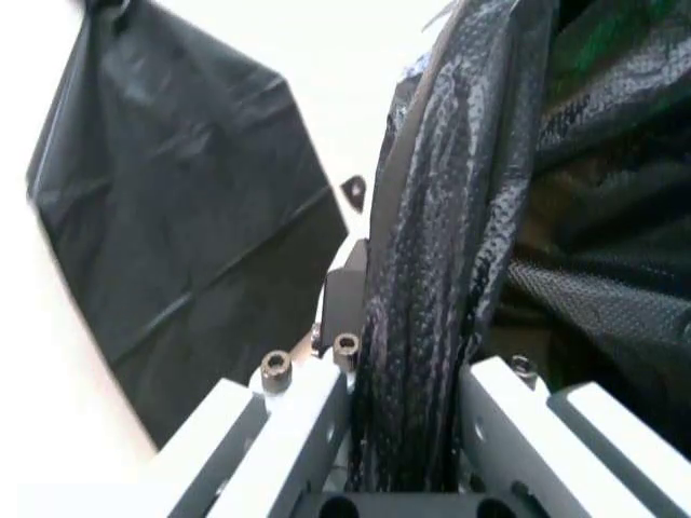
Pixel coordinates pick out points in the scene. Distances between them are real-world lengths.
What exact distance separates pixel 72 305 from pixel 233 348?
16.4 centimetres

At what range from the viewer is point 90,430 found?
357mm

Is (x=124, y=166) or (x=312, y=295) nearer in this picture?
(x=124, y=166)

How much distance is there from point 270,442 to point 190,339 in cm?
35.4

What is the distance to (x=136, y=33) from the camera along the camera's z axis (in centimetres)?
37.2

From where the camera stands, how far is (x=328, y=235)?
497mm

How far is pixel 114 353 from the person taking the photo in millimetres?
337

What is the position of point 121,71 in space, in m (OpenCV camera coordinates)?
(-0.228, -0.145, 0.357)

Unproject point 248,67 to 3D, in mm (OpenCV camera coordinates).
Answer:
(-120, -184, 445)

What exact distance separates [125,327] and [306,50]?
1.209 feet

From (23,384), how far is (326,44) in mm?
484

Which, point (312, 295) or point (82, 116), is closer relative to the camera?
point (82, 116)

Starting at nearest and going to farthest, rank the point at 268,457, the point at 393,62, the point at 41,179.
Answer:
1. the point at 268,457
2. the point at 41,179
3. the point at 393,62

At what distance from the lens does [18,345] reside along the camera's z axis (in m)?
0.328

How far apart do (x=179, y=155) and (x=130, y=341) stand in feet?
0.506

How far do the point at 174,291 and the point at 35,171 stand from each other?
0.140 m

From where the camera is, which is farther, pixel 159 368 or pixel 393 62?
pixel 393 62

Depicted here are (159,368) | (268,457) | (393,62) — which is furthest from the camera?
(393,62)

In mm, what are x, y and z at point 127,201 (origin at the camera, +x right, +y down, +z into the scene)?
(-214, -44, 346)

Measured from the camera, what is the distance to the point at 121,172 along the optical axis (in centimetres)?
34.4

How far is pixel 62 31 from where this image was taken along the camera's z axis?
0.353 m

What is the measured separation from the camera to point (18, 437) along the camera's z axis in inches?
12.86

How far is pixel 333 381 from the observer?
82mm
